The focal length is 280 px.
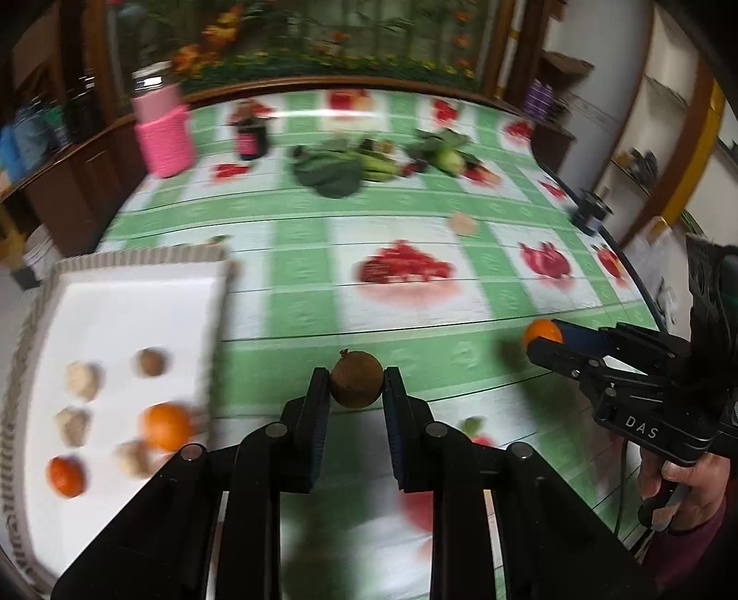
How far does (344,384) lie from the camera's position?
0.109 meters

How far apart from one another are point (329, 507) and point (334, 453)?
0.036 metres

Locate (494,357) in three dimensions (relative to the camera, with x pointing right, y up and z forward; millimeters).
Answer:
(113, -45, 210)

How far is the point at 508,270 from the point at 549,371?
118mm

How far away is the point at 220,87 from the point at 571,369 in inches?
52.42

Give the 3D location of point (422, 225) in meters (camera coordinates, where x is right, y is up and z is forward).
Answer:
(0.073, 0.085, 0.298)

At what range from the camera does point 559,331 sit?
159mm

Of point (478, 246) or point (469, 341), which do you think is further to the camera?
point (478, 246)

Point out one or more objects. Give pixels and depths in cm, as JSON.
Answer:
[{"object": "pink basket", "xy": [167, 144], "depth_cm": 29.8}, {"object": "tabletop", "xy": [461, 369], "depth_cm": 20.2}, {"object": "orange", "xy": [540, 333], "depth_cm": 15.9}, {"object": "brown round fruit", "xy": [356, 379], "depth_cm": 11.0}, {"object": "dark jar", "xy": [250, 135], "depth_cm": 33.7}]

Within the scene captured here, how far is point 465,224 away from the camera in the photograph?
28.4 cm

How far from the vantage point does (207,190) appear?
0.318m

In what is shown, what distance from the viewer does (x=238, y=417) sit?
167 mm

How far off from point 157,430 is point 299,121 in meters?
0.520

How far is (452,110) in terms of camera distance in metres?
0.457

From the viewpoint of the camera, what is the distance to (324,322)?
0.218 meters

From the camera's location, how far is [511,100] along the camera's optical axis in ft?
3.626

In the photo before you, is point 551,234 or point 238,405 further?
point 551,234

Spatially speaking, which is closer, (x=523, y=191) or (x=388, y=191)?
(x=388, y=191)
